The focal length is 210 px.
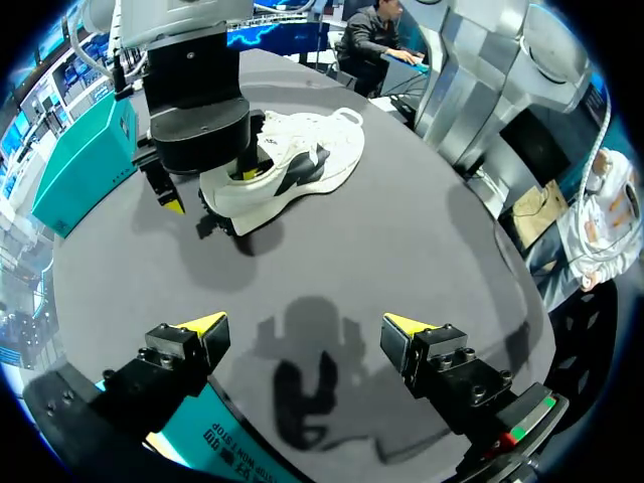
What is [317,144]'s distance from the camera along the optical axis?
276 mm

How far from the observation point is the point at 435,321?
0.871 feet

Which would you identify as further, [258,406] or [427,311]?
[427,311]

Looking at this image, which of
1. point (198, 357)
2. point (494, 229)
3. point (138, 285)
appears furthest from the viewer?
point (494, 229)

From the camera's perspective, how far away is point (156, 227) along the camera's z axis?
284mm

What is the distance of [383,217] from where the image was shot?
0.329 m

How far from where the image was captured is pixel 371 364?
23.7cm

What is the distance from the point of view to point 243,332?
0.241 metres

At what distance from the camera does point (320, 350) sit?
241mm

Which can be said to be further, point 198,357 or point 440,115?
point 440,115

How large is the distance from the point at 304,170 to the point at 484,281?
1.214 ft

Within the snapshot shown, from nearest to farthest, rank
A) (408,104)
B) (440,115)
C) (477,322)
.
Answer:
(477,322)
(440,115)
(408,104)

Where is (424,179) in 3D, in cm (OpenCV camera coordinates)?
(21.8, -12.3, 37.6)

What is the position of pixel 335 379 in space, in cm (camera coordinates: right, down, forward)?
(2.5, 17.5, 22.6)

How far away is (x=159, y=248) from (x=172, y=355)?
0.292m

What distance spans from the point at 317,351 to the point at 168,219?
30.6cm

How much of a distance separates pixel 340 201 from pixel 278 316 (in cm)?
19.6

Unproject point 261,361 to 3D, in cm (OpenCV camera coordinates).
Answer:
(-6.8, 15.0, 22.8)

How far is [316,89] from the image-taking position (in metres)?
0.490

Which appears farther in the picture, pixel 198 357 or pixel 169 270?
pixel 169 270

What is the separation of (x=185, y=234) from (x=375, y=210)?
11.97 inches

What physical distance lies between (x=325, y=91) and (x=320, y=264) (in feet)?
1.616

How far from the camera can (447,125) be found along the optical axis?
0.565m
